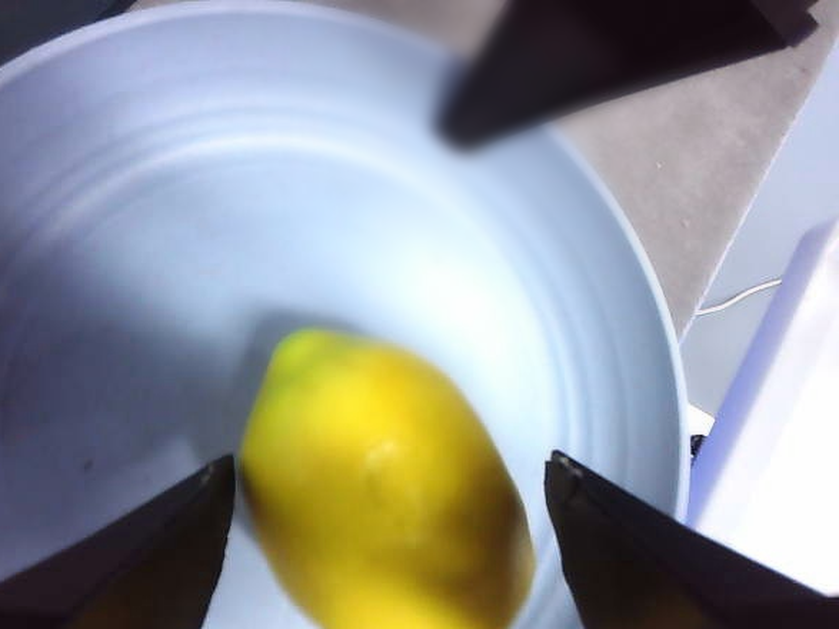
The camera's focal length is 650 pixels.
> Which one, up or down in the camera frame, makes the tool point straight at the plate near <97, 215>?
up
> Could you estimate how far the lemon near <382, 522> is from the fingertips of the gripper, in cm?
1.2
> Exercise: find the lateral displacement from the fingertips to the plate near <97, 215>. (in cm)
left 8.8
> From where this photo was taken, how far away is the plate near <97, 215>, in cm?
19.5
